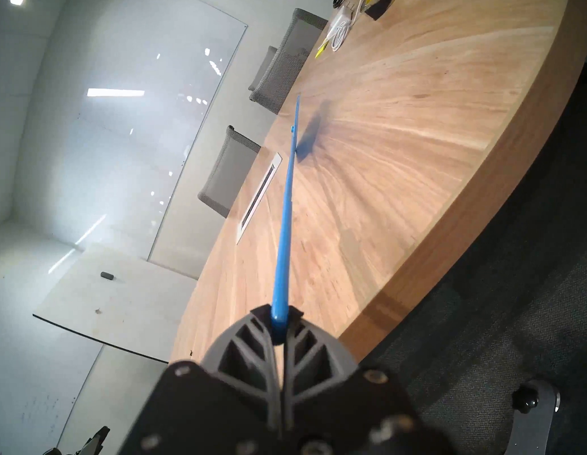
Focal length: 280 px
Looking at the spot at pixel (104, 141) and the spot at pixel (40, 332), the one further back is the spot at pixel (104, 141).
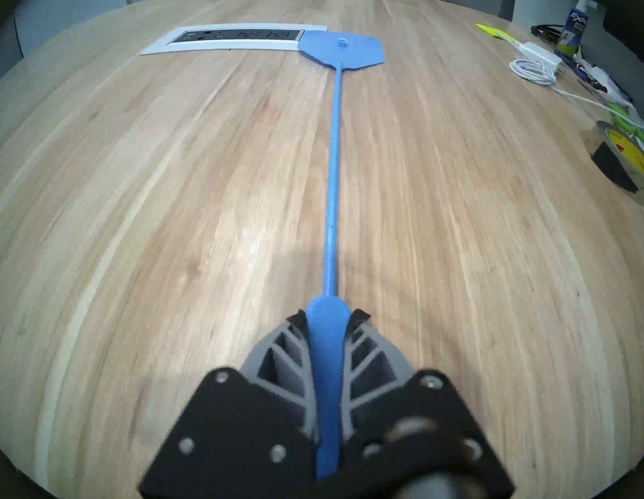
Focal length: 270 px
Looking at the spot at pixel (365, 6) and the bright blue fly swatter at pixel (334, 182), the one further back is the spot at pixel (365, 6).
